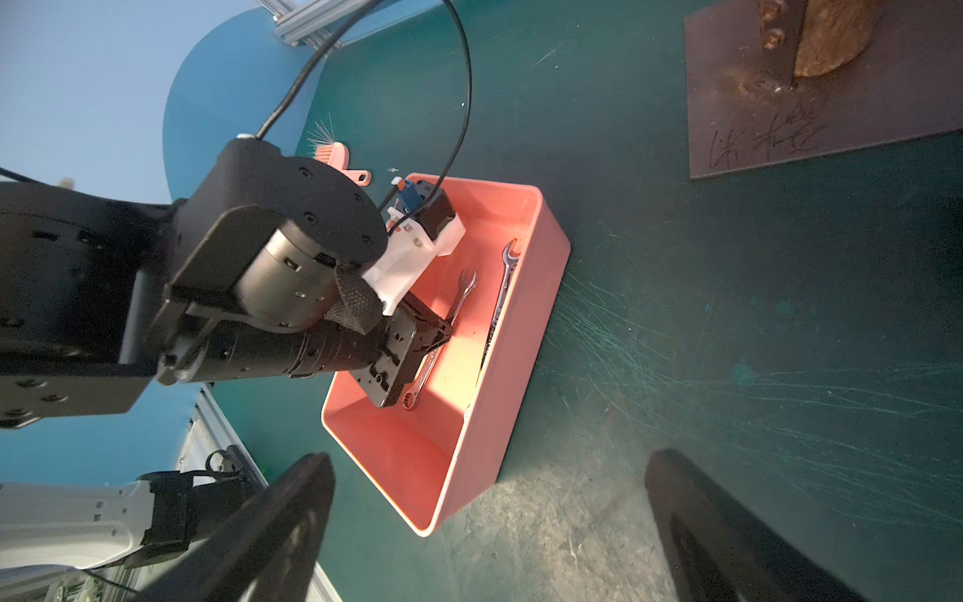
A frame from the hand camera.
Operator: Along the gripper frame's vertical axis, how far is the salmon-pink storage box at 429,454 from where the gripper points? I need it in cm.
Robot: down: 17.9 cm
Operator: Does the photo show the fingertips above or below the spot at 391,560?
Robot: above
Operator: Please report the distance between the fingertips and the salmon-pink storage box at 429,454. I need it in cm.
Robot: 24.1 cm
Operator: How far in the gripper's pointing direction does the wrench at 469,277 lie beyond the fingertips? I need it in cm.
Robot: 26.3 cm
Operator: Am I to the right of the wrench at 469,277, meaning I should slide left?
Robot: yes
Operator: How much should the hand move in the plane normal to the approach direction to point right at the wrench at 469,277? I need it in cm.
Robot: left: 1.2 cm and down: 5.9 cm
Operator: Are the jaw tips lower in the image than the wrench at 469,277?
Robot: yes
